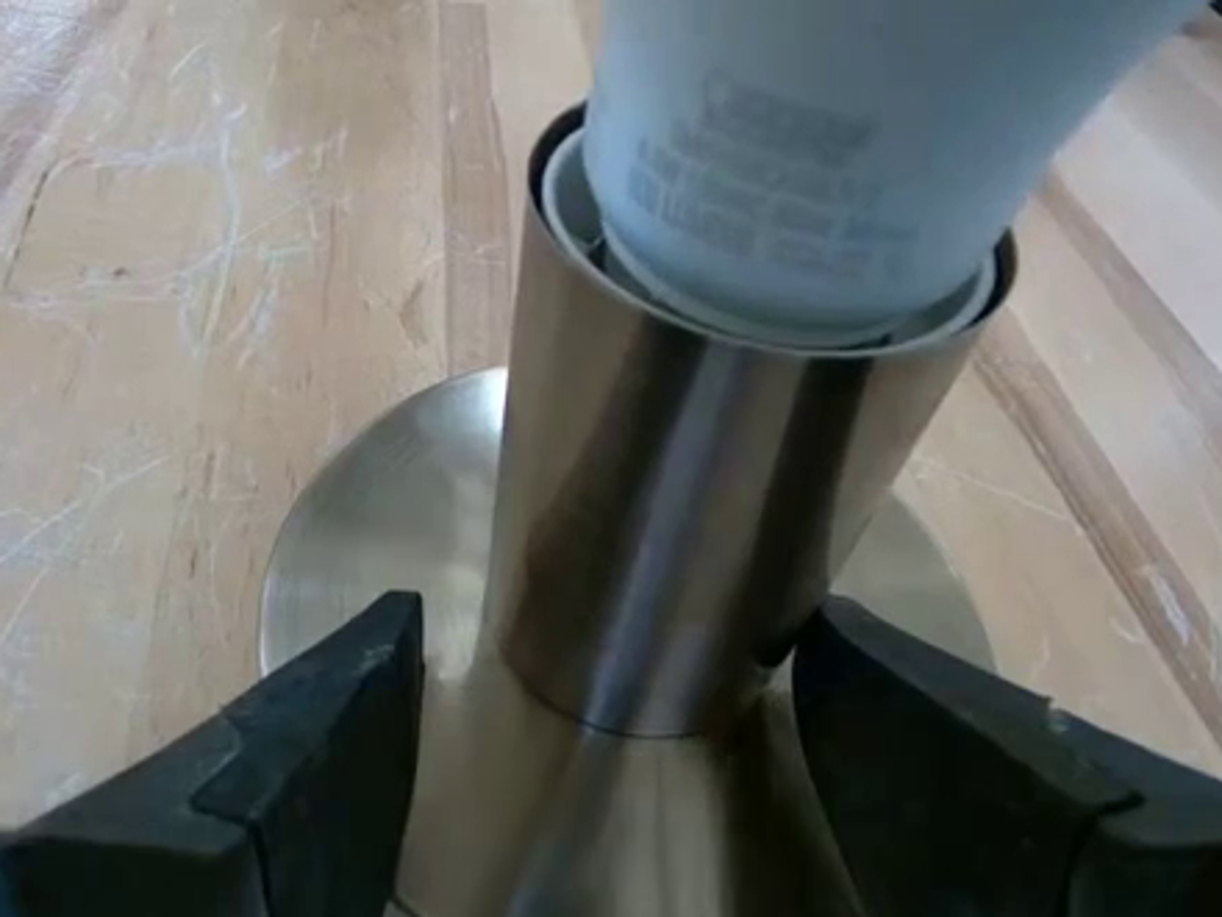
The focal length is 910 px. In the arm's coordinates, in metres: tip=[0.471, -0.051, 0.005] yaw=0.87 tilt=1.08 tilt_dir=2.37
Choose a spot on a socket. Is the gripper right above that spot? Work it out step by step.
Socket: at (709, 529)
Where the gripper would land: (607, 657)
Offset right in the picture ≈ 0.001 m
Offset up in the picture ≈ -0.008 m (measured in the arm's xy plane; from this camera angle, the point appears above the landing spot)
Picture right, in the arm's axes = (cos(yaw), sin(yaw)) = (cos(0.87), sin(0.87)) = (0.645, 0.764)
Picture up, in the arm's axes = (-sin(yaw), cos(yaw)) = (-0.764, 0.645)
Move = offset right × picture right + offset up × picture up = 0.001 × (0.645, 0.764) + (-0.008) × (-0.764, 0.645) = (0.007, -0.004) m
Goal = tip + move = (0.471, -0.051) + (0.007, -0.004) = (0.478, -0.055) m
Length of the move = √(0.007² + (-0.004)²) = 0.008 m
Lined up (within 0.02 m)? 0.008 < 0.02, so yes
